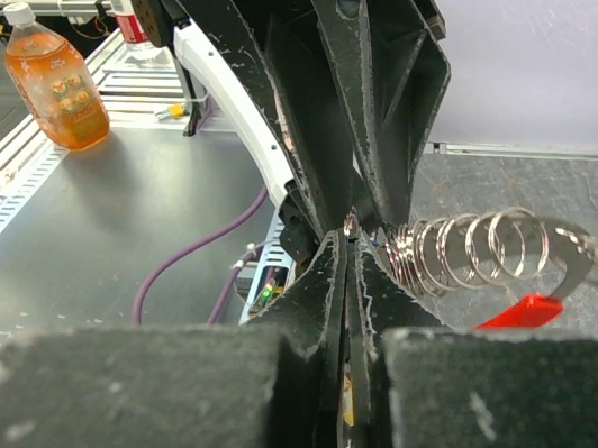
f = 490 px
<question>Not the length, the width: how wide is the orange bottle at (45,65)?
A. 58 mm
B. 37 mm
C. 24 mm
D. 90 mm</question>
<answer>D. 90 mm</answer>
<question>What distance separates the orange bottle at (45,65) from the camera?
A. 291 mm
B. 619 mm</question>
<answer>B. 619 mm</answer>
